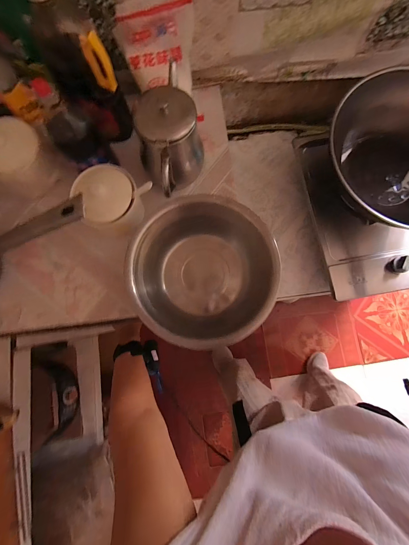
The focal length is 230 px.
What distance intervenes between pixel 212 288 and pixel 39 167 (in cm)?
39.2

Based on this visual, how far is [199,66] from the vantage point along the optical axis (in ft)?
1.58

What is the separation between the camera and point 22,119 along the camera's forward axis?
415 mm

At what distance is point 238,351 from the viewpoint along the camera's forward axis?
119.5cm

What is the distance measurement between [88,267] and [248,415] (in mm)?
518

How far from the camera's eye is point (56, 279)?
1.480ft

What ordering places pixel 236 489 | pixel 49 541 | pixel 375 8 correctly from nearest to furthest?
1. pixel 236 489
2. pixel 375 8
3. pixel 49 541

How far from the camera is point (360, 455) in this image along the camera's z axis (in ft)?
0.95

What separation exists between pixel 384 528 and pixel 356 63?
0.76 metres

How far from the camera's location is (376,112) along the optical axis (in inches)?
19.94

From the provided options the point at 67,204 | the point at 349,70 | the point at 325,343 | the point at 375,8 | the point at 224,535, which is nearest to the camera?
the point at 224,535

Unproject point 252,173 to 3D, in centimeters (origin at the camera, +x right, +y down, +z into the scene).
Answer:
(13.6, -28.3, 66.5)

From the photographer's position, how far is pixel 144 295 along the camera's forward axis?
39.5 centimetres

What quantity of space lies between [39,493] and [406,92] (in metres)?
1.32

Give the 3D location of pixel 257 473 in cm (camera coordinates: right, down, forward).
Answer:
(6.1, 23.0, 26.7)

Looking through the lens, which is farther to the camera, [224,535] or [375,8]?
[375,8]

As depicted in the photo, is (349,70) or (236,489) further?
(349,70)

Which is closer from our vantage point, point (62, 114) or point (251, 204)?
point (62, 114)

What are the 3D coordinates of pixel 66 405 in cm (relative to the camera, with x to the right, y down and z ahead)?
(-44.9, 43.5, 75.9)

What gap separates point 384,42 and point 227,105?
340 millimetres

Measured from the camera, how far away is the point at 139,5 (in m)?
0.39

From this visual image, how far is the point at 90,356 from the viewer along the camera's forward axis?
85.9cm

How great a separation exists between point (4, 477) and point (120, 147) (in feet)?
2.21
